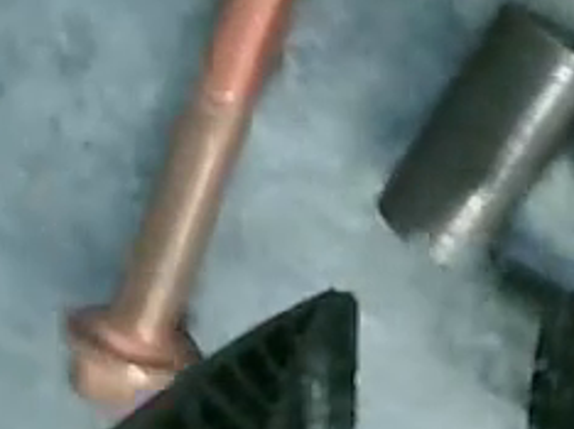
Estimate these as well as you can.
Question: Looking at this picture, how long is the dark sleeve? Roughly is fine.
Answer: Roughly 32 mm.

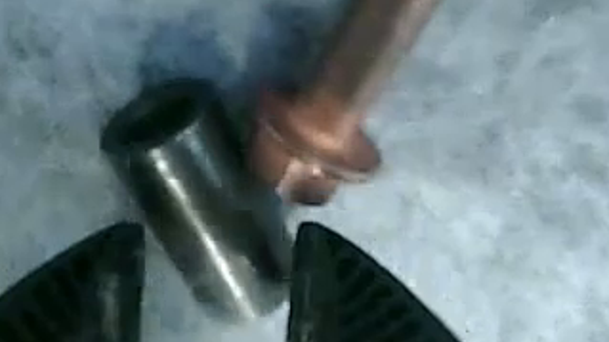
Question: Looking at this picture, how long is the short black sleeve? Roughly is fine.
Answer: Roughly 38 mm.

